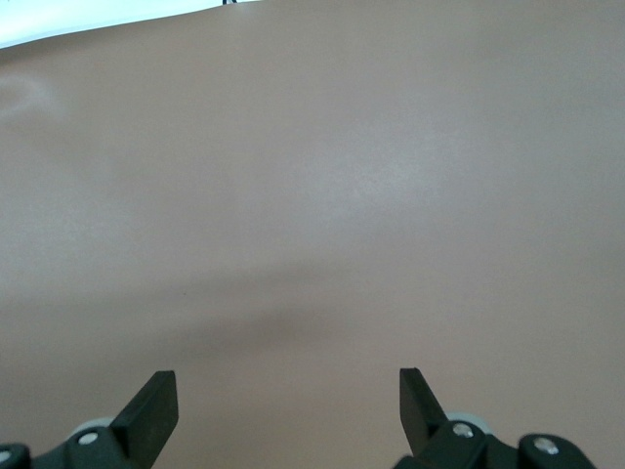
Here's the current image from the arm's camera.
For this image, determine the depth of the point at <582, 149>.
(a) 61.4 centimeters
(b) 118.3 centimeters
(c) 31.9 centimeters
(a) 61.4 centimeters
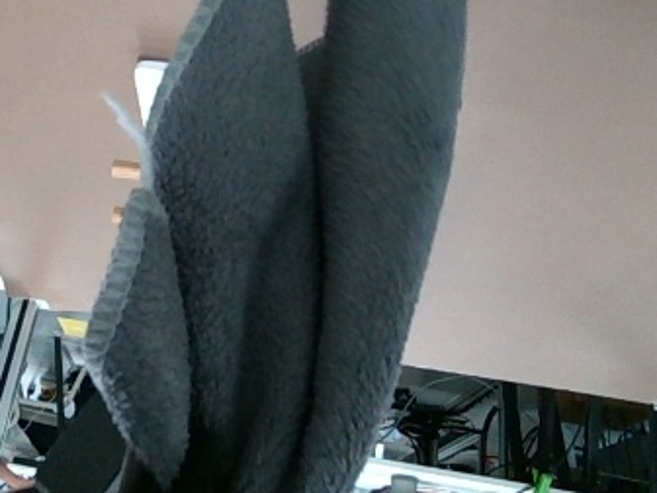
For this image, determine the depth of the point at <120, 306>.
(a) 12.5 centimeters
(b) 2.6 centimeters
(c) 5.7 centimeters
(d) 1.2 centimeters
(a) 12.5 centimeters
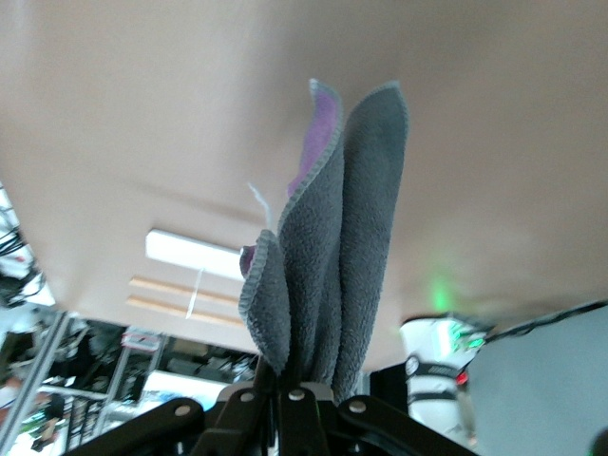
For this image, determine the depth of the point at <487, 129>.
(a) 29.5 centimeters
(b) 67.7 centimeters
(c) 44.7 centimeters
(c) 44.7 centimeters
